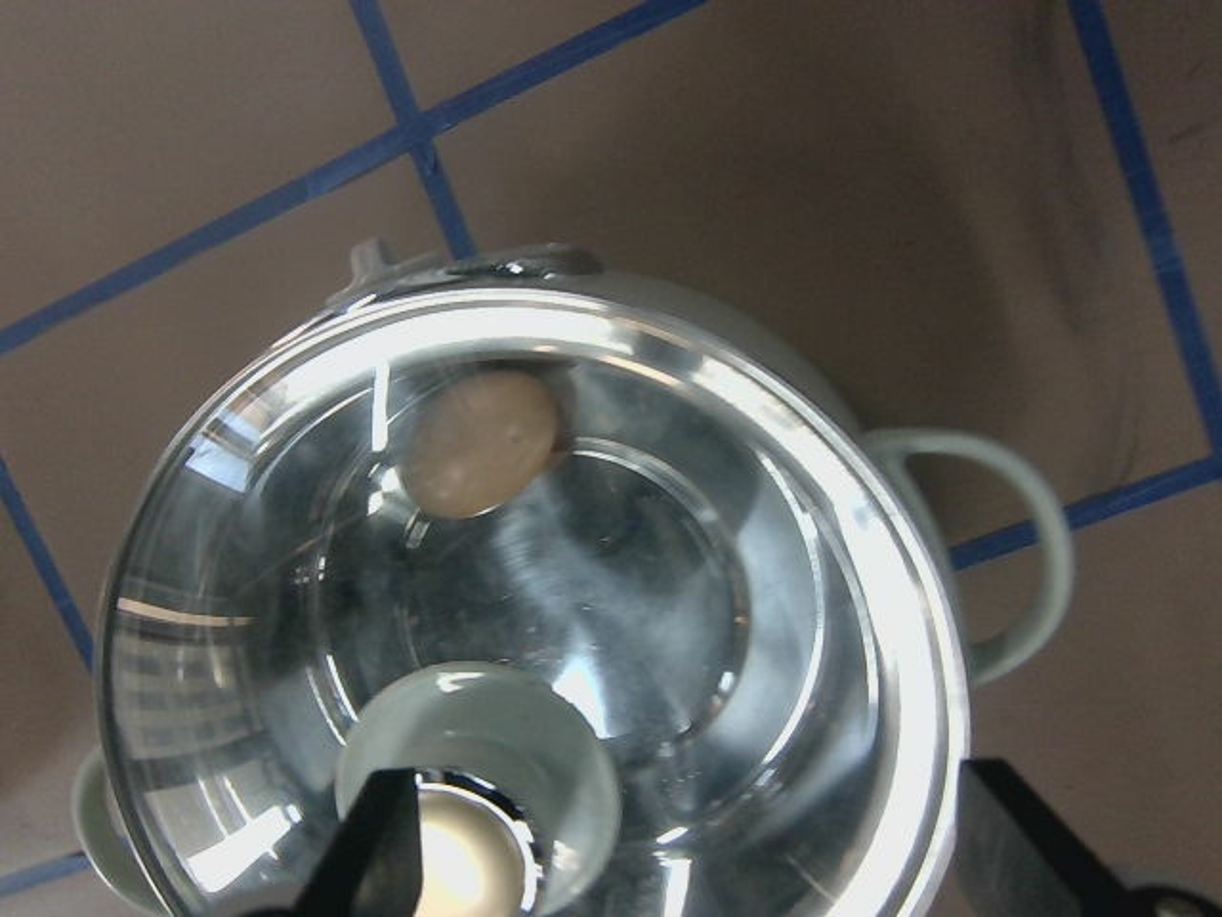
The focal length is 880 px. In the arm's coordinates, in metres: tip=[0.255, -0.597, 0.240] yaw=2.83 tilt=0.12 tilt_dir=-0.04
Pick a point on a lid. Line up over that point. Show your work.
Lid: pixel (537, 476)
Where the gripper would land: (701, 561)
Error right in the picture ≈ -0.059 m
Error up in the picture ≈ 0.033 m
Picture right, in the arm's axes = (cos(yaw), sin(yaw)) = (cos(2.83), sin(2.83)) = (-0.952, 0.307)
Picture up, in the arm's axes = (-sin(yaw), cos(yaw)) = (-0.307, -0.952)
Move = error right · picture right + error up · picture up = -0.059 · (-0.952, 0.307) + 0.033 · (-0.307, -0.952) = (0.046, -0.050) m
Goal = tip + move = (0.255, -0.597) + (0.046, -0.050) = (0.301, -0.647) m
Distance to move = √(0.046² + (-0.050)²) = 0.068 m
Lined up before the move (within 0.02 m)? 0.068 ≥ 0.02, so no
